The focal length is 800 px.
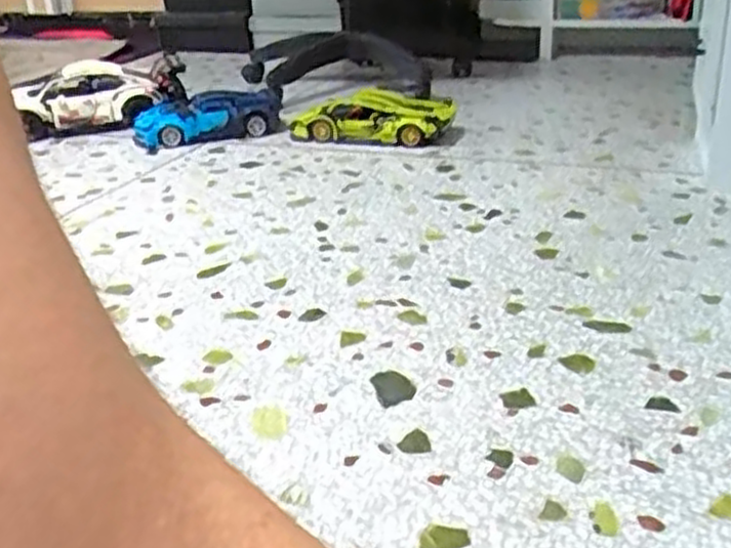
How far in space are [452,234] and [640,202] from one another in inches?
12.96

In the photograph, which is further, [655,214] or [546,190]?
[546,190]

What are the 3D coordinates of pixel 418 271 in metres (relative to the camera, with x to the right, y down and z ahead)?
(0.074, -0.003, 1.109)

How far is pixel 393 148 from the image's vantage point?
161.7 cm

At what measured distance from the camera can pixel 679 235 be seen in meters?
1.165

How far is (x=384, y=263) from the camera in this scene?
44.80 inches

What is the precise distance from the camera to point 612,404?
796 mm

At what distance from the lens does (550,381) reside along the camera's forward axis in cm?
83.4

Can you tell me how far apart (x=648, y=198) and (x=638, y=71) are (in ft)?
3.194

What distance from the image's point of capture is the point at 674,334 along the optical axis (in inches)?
36.06

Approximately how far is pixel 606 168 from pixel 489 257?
448 millimetres

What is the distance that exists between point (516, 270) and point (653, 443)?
390mm

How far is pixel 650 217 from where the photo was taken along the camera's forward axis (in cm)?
122.6

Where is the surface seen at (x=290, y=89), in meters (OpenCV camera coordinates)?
(-0.209, -0.514, 2.234)

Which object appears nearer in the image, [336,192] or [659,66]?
[336,192]

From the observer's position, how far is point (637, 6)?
2386mm

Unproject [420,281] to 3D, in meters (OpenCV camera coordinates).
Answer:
(0.075, 0.010, 1.081)

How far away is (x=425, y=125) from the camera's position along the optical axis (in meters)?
1.649

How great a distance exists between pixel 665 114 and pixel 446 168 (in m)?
0.563

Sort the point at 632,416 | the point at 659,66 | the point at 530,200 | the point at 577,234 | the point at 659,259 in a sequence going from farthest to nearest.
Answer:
the point at 659,66 → the point at 530,200 → the point at 577,234 → the point at 659,259 → the point at 632,416

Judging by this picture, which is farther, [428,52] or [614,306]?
[428,52]

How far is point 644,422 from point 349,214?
0.675 m

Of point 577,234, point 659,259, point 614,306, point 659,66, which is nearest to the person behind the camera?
point 614,306
